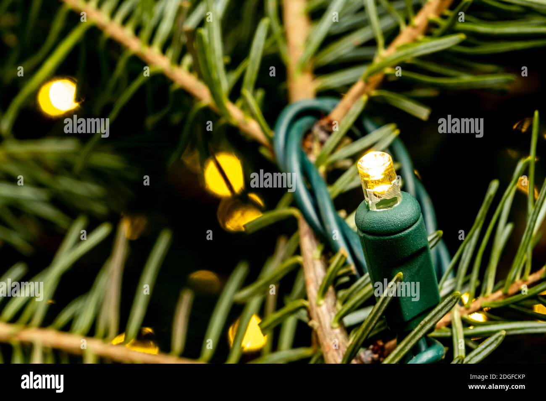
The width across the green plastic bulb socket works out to 9 mm.
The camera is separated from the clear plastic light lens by 103 mm.
